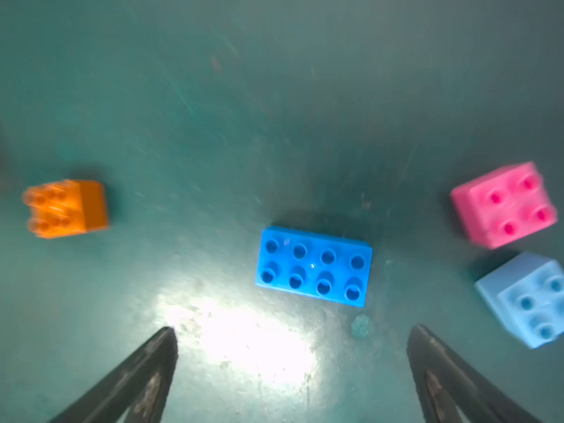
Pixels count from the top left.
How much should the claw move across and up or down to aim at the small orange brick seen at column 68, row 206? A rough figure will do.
left by 14 cm; up by 2 cm
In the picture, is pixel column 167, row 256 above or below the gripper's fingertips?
above
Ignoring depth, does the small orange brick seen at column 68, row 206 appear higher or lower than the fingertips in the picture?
higher
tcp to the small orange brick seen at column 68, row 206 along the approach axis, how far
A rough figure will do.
7 cm
